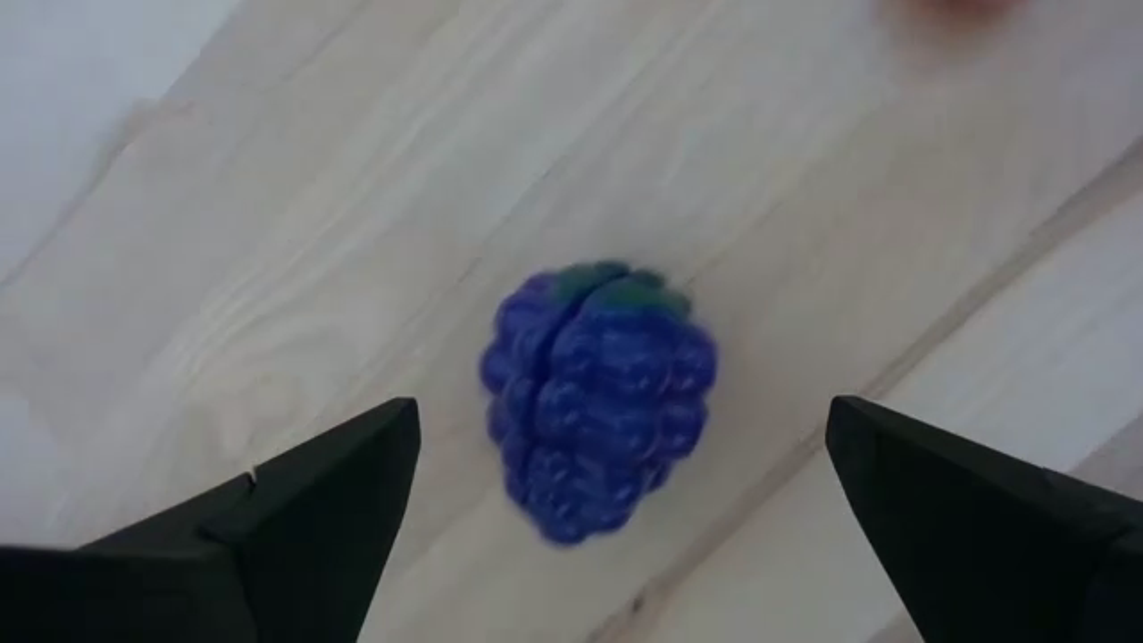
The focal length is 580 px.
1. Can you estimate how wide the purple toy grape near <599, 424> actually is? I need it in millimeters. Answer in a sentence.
The breadth of the purple toy grape near <599, 424> is about 49mm.
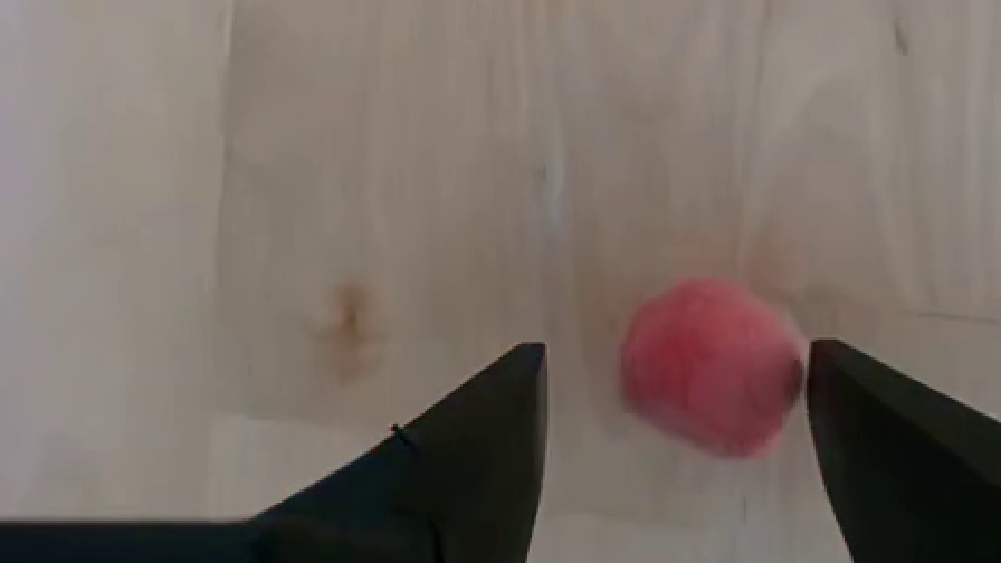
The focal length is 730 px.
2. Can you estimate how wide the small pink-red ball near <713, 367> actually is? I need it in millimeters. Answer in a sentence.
The breadth of the small pink-red ball near <713, 367> is about 31mm.
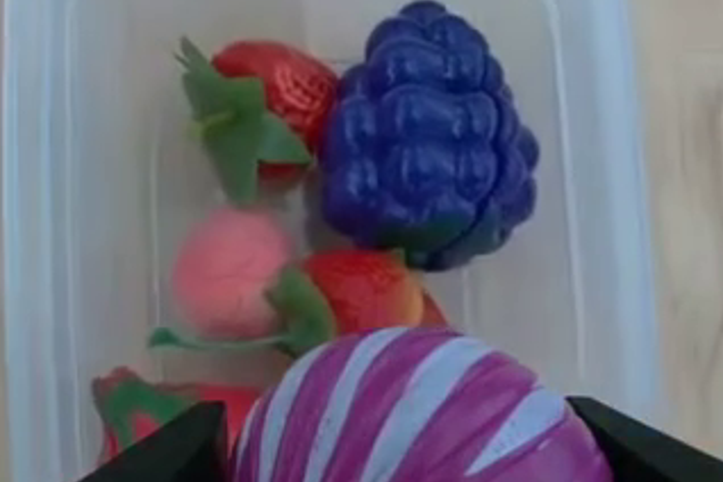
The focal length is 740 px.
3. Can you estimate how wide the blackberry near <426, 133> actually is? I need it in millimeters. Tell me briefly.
The breadth of the blackberry near <426, 133> is about 52mm.
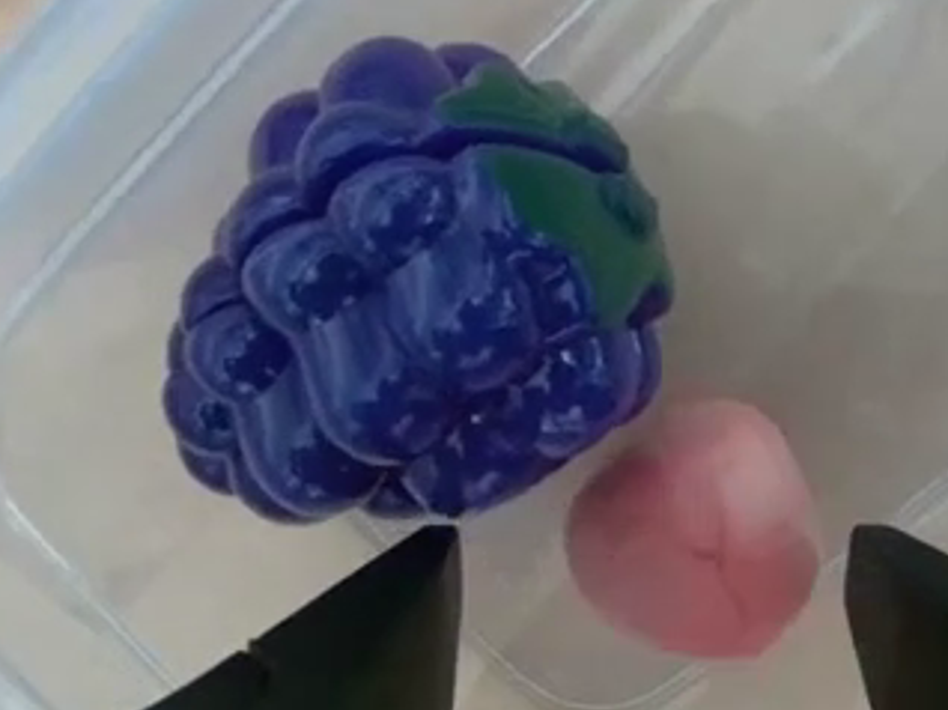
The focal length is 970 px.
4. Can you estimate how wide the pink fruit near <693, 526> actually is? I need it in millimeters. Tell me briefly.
The breadth of the pink fruit near <693, 526> is about 30mm.
